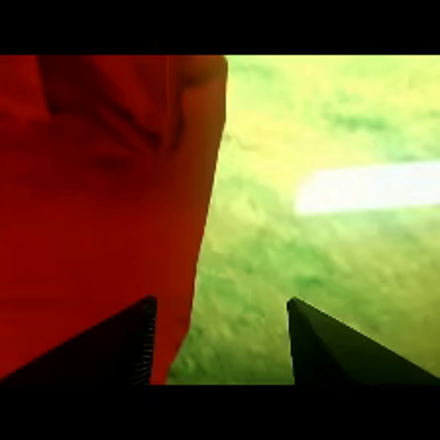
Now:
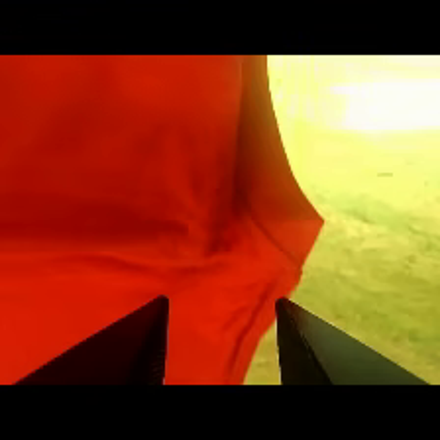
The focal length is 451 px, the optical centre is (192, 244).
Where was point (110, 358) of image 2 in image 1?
on the gripper
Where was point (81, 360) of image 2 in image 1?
on the gripper
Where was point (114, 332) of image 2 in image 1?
on the gripper
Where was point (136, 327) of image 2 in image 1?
on the gripper
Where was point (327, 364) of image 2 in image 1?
on the gripper
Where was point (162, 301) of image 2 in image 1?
on the gripper
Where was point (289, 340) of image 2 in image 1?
on the gripper
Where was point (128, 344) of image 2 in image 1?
on the gripper
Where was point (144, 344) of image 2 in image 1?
on the gripper
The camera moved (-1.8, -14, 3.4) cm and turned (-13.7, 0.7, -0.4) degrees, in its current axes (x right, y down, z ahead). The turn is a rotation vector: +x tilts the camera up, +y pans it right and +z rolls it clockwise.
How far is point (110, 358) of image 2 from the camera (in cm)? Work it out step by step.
Same point in image 1: it moves with the camera, so can't triangulate
Depth ~ 11.1 cm
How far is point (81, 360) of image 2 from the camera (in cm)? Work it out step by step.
Same point in image 1: it moves with the camera, so can't triangulate
Depth ~ 10.9 cm
